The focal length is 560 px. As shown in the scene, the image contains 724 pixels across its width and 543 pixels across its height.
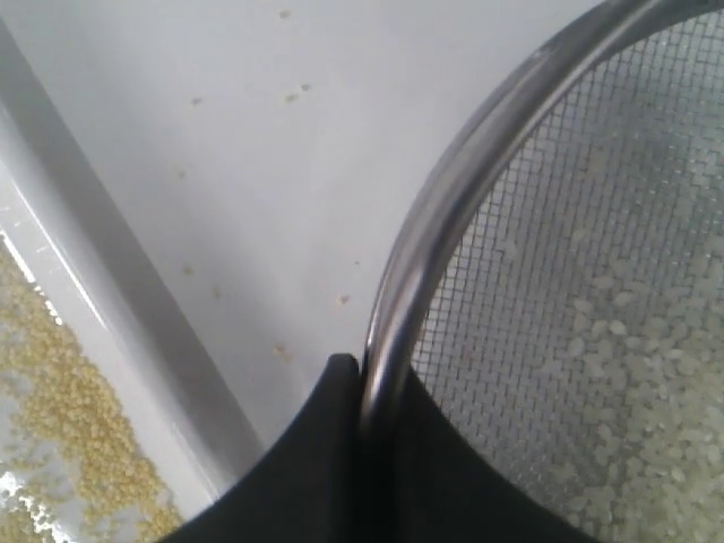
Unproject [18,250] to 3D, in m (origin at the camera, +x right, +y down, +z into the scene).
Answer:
(-0.077, 0.001, 0.127)

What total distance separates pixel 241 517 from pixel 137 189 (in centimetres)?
8.9

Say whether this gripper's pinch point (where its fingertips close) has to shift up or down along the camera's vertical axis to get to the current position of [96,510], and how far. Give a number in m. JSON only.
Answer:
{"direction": "down", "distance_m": 0.031}

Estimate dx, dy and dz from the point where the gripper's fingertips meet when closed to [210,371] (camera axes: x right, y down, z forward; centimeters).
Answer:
(-3.8, -0.2, 1.5)

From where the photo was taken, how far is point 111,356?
0.426 ft

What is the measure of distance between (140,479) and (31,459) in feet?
0.081

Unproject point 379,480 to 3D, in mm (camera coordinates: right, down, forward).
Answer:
(3, 37, 89)

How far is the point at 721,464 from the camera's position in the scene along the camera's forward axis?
0.148 m

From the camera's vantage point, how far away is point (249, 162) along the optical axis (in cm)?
13.3

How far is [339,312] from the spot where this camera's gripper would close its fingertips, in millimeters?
25

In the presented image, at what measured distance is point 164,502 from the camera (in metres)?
0.136

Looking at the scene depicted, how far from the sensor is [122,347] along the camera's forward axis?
5.12 inches

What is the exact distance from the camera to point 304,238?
0.136 m

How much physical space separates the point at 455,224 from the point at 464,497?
0.127ft

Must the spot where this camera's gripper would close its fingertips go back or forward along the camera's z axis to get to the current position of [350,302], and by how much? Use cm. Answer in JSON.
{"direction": "forward", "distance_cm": 1.9}

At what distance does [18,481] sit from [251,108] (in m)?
0.102

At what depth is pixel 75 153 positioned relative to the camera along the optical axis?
0.417ft

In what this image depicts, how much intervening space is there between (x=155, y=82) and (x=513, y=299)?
0.102 m

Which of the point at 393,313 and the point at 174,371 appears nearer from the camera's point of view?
the point at 393,313

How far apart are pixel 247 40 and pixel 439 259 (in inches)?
3.08

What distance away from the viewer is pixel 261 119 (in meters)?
0.133

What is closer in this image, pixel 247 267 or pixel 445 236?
pixel 445 236

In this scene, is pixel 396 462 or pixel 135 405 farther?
pixel 135 405

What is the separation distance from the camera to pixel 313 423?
0.285ft

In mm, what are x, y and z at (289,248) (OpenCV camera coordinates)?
(-18, 0, 136)
